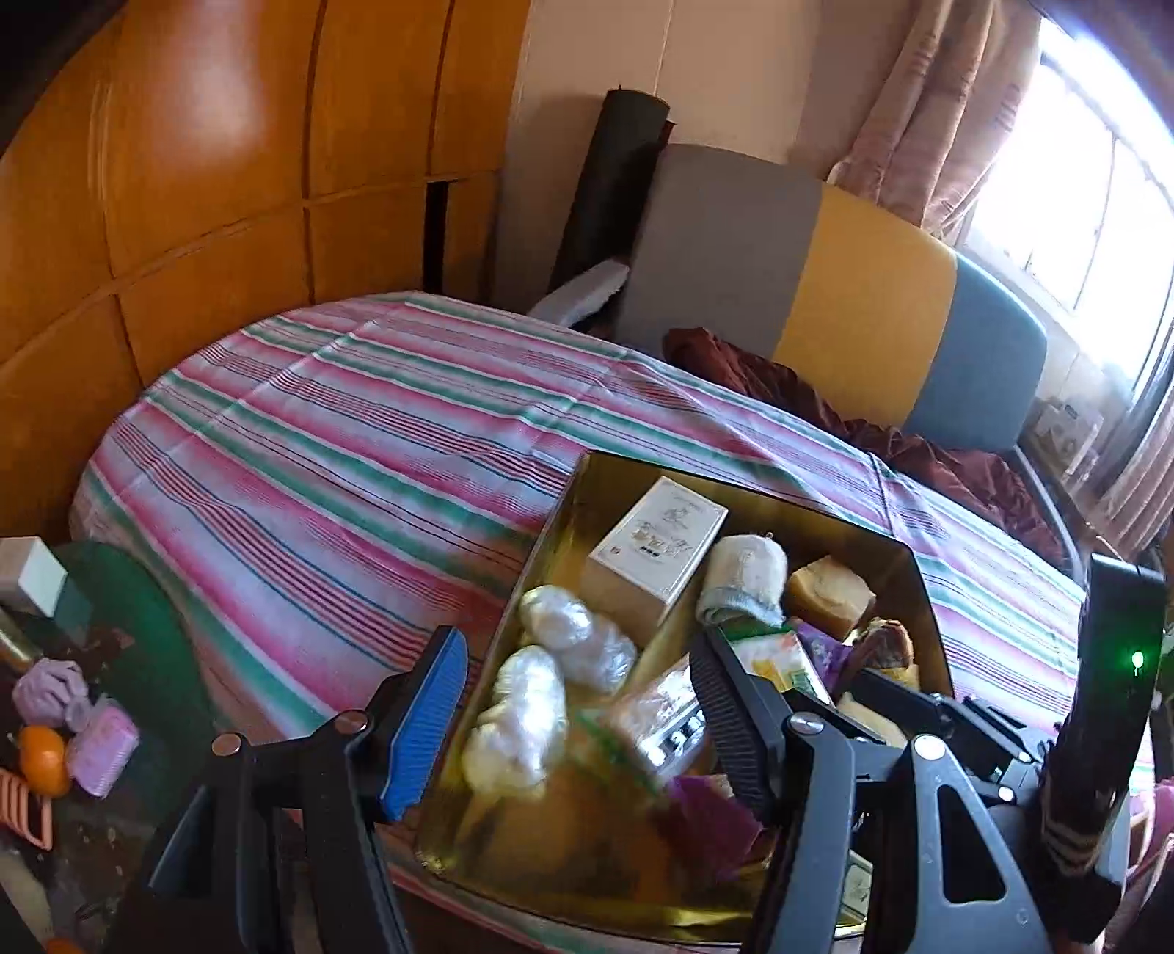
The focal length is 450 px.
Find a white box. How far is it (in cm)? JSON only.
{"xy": [633, 577], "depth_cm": 23.3}
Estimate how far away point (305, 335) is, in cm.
48.9
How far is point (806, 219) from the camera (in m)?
0.738
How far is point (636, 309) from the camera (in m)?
0.968
